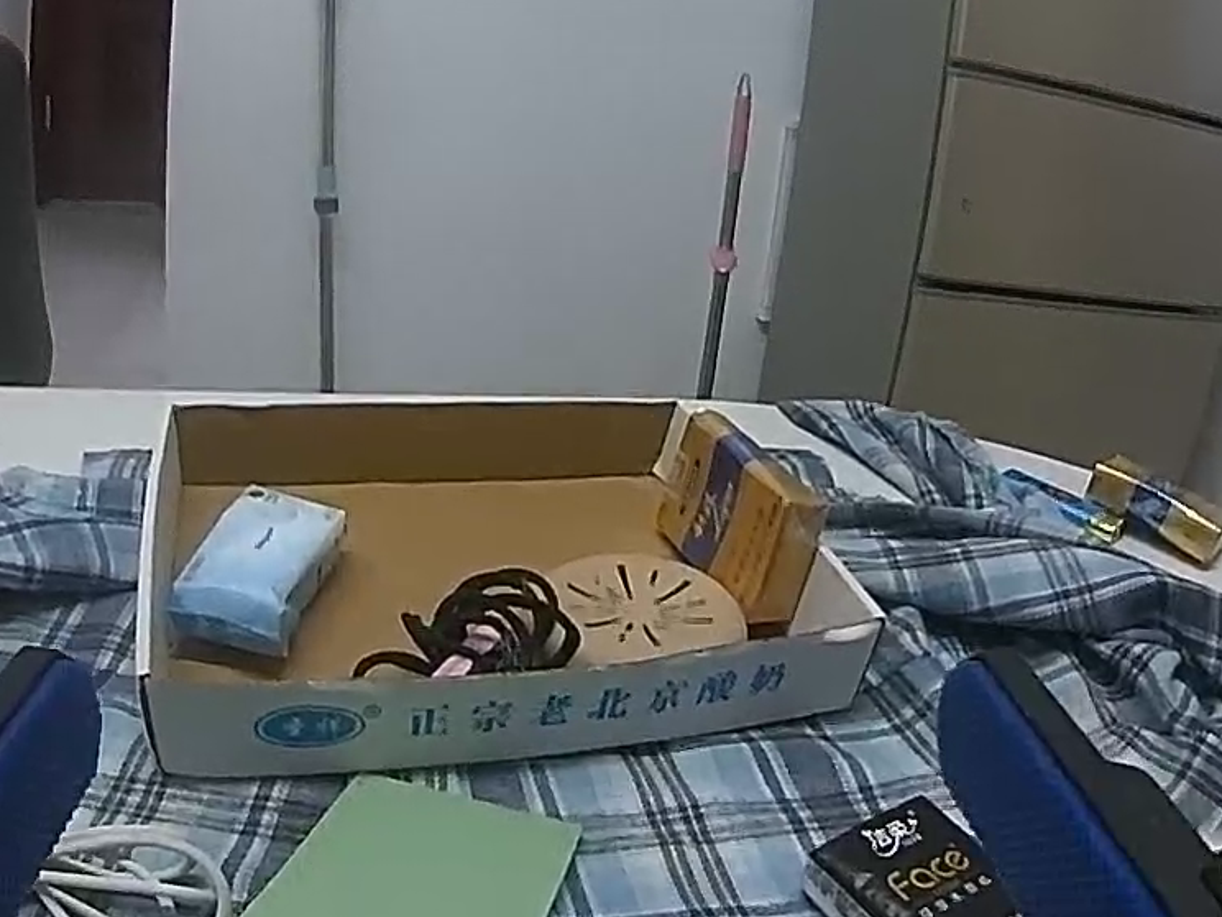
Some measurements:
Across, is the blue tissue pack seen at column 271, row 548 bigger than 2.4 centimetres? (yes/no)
yes
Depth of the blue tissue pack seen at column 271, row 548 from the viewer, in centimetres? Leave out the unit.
34.4
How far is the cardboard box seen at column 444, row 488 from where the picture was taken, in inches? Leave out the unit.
18.0
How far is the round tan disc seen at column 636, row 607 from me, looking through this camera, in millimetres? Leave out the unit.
364
